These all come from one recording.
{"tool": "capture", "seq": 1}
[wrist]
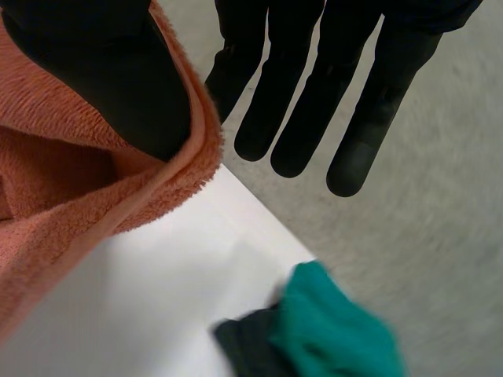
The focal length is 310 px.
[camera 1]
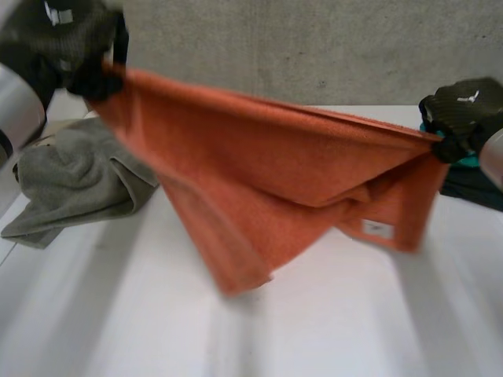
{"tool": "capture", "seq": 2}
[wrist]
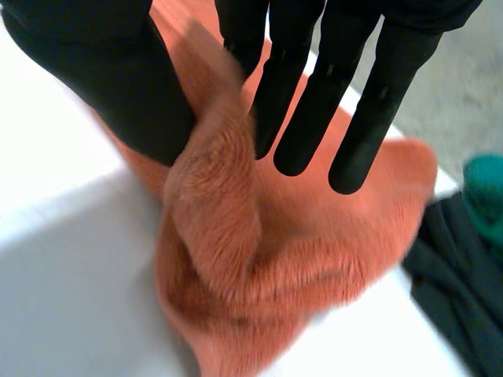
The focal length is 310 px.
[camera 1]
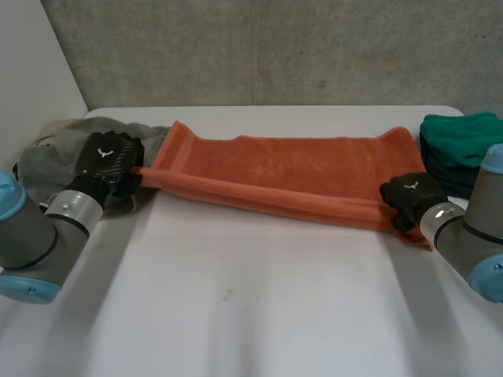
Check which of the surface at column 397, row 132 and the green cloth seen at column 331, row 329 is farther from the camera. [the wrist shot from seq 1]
the surface at column 397, row 132
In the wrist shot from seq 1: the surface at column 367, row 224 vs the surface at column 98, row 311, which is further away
the surface at column 367, row 224
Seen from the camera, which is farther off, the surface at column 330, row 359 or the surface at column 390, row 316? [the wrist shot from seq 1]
the surface at column 390, row 316
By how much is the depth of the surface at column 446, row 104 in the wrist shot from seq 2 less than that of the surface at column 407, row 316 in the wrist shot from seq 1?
0.147 m
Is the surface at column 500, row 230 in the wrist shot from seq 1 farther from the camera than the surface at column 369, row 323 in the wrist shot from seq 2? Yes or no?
yes
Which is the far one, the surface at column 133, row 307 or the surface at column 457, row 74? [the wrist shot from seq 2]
the surface at column 457, row 74
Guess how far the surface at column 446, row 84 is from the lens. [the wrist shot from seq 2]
around 0.502 m
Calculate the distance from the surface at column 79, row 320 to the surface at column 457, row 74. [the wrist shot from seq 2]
around 0.594 m
